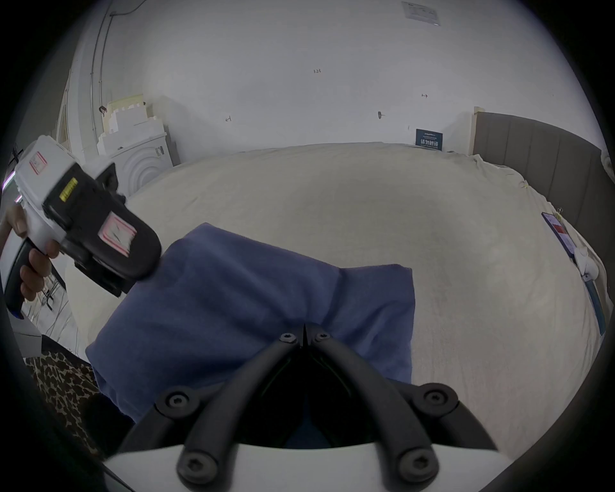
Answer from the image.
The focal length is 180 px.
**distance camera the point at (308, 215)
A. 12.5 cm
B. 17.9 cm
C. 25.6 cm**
C.

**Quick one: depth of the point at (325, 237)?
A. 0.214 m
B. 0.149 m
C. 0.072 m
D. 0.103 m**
A.

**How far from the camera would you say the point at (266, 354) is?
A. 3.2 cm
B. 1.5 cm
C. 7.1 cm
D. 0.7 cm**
C.

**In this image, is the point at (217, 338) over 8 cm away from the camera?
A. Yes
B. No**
A.

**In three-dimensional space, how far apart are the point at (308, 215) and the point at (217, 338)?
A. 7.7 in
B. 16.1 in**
A.

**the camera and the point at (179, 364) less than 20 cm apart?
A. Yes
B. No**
A.

